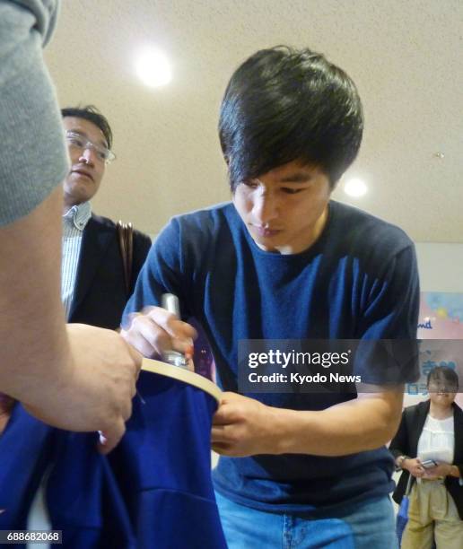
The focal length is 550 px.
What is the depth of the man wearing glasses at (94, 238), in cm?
95.5
